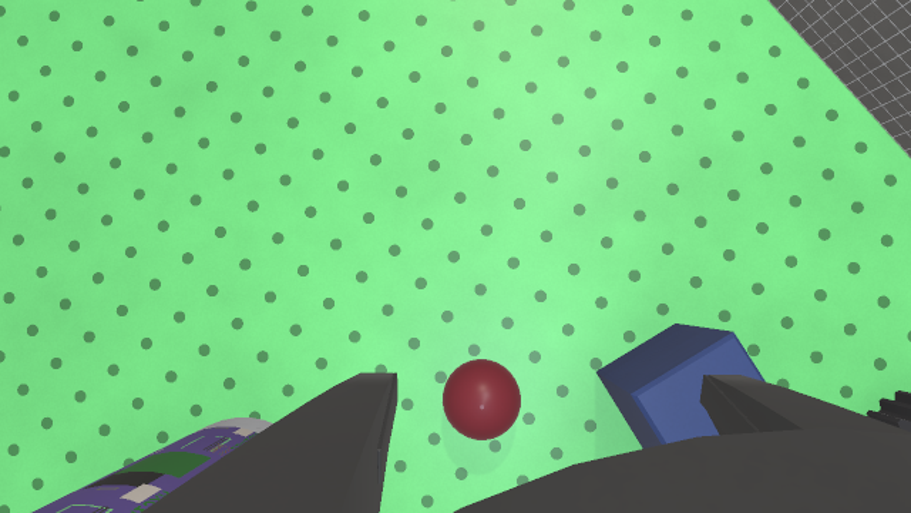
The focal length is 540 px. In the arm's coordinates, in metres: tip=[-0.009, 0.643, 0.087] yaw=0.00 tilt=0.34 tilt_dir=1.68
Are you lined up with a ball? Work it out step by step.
Ball: at (481, 399)
Spot straight below the gripper: (516, 346)
Offset right in the image ≈ -0.014 m
Offset up in the image ≈ -0.015 m
Image right, in the arm's axes = (cos(yaw), sin(yaw)) = (cos(0.00), sin(0.00)) = (1.000, 0.000)
Image up, in the arm's axes = (-sin(yaw), cos(yaw)) = (0.000, 1.000)
Move = offset right × image right + offset up × image up = -0.014 × (1.000, 0.000) + (-0.015) × (0.000, 1.000) = (-0.014, -0.015) m
New position = tip + move = (-0.009, 0.643) + (-0.014, -0.015) = (-0.023, 0.628) m
Length of the move = √((-0.014)² + (-0.015)²) = 0.021 m
Lined up (within 0.02 m)? 0.021 ≥ 0.02, so no
